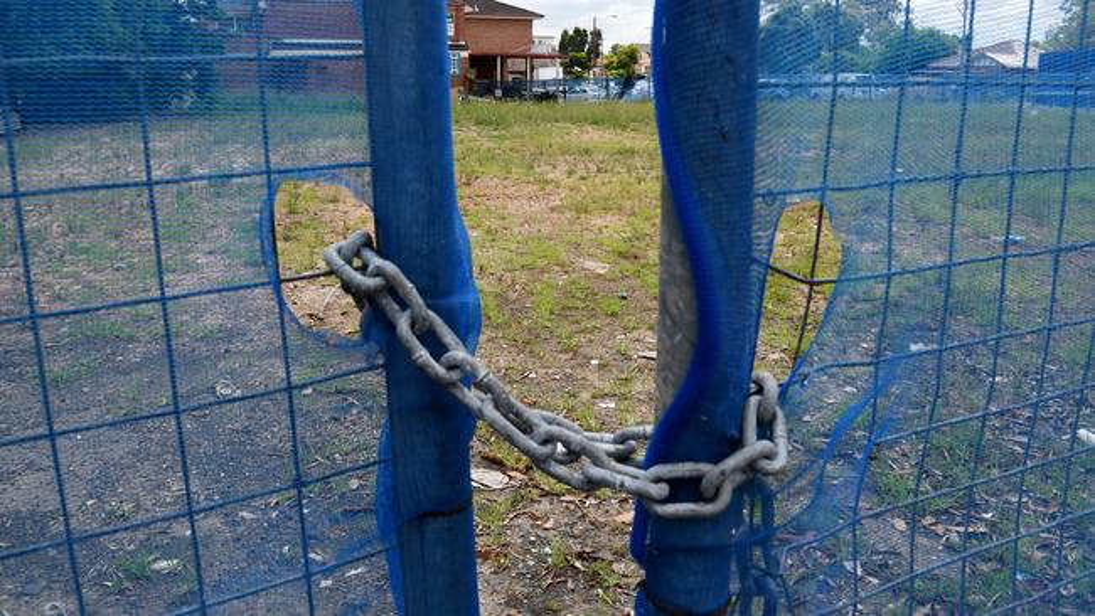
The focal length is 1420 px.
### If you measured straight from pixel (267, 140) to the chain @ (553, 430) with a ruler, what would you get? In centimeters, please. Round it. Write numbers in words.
Twenty-eight centimetres

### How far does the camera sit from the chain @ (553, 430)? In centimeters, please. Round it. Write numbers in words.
Ninety-seven centimetres

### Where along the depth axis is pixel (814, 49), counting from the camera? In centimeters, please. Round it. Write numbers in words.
Ninety-seven centimetres

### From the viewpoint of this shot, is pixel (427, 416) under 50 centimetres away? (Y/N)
N

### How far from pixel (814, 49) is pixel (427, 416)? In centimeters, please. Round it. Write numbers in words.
Thirty-seven centimetres

